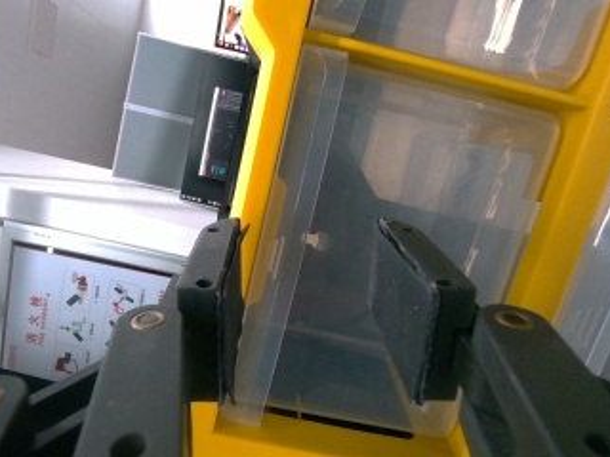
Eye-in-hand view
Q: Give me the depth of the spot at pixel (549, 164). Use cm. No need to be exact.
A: About 13 cm.
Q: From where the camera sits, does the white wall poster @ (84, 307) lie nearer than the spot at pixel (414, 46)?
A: No.
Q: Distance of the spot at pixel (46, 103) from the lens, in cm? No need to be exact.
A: About 227 cm.
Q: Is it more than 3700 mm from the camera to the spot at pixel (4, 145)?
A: No.
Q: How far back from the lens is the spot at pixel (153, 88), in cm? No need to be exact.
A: About 178 cm.
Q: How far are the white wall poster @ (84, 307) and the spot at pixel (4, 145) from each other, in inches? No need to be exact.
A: About 49 in.
